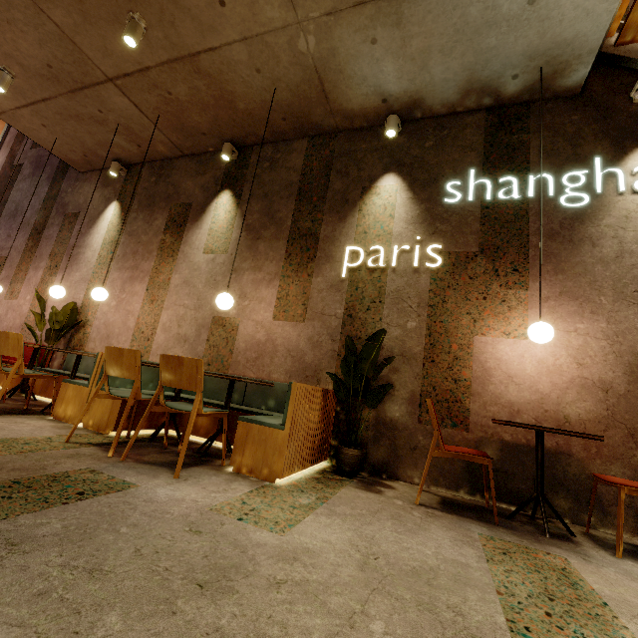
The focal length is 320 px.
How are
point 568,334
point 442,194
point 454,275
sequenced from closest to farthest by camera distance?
1. point 568,334
2. point 454,275
3. point 442,194

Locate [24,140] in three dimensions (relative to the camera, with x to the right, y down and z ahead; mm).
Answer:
(-7813, -4746, 8461)

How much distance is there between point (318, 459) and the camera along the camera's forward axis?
130 inches

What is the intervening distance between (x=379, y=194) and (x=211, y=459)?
3740 millimetres

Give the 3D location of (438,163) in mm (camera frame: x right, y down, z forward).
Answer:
(1546, -2012, 4141)

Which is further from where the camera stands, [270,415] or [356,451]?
[270,415]

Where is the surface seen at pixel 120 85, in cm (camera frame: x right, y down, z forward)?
(-290, -341, 465)

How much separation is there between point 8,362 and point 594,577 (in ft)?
24.8

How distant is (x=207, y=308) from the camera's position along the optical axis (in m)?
4.80

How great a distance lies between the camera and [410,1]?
3.15 meters

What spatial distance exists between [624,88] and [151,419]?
6.55 metres

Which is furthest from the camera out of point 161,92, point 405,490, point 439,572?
point 161,92

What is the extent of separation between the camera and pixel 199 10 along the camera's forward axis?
3529 mm

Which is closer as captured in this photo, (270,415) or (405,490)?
(405,490)

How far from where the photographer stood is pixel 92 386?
3512 millimetres

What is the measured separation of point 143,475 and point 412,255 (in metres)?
3.46

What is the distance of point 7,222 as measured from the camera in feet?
24.9

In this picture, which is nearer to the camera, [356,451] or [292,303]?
[356,451]

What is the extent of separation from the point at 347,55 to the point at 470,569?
4872 mm

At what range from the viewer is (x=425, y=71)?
378 cm

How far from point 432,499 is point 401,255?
265 cm

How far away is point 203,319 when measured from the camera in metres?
4.77

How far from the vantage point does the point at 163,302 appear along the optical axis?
514cm
